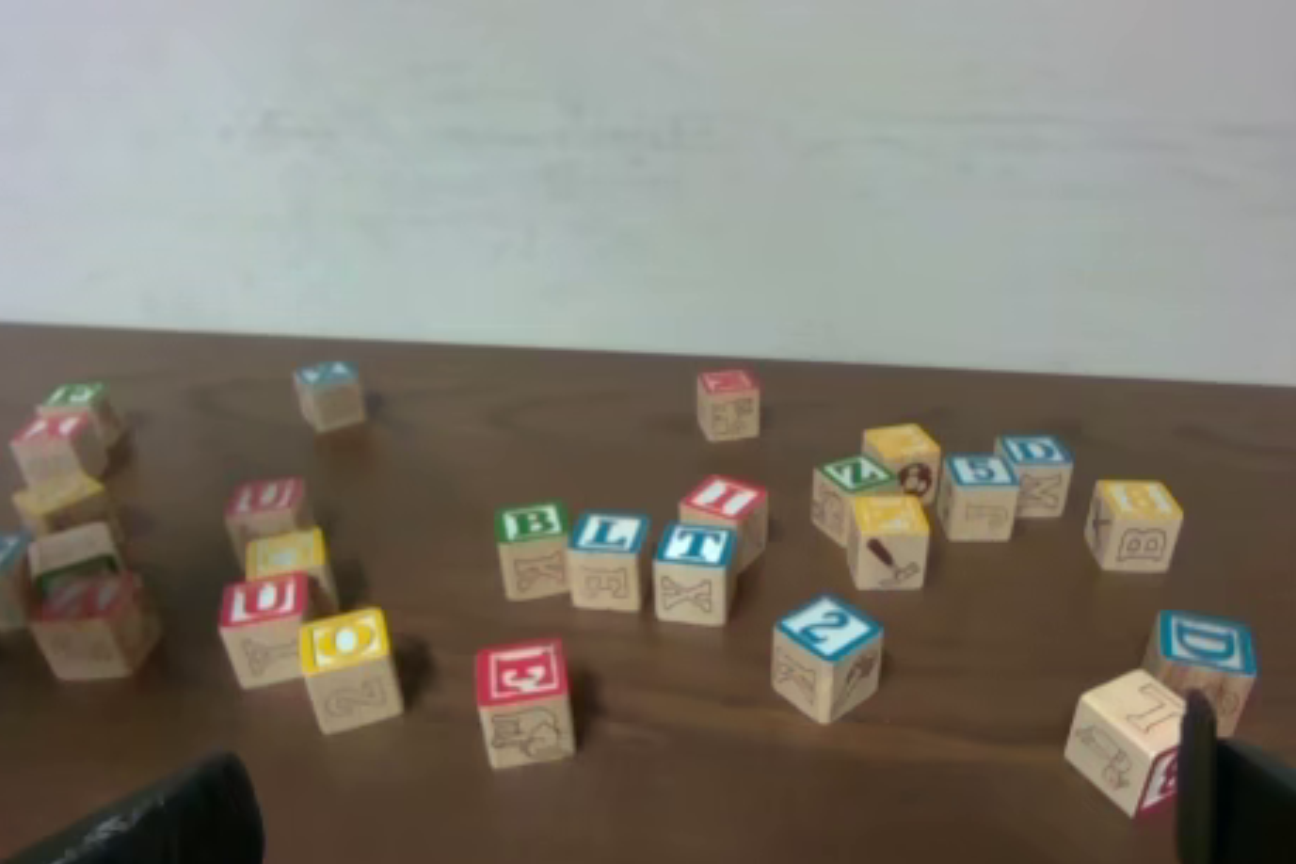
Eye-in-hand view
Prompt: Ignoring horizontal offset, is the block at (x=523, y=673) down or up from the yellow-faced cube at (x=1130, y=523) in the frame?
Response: Down

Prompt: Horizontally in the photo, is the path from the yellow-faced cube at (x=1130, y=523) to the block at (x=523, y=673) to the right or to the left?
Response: Left

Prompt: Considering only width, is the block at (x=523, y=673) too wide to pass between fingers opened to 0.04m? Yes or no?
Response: No

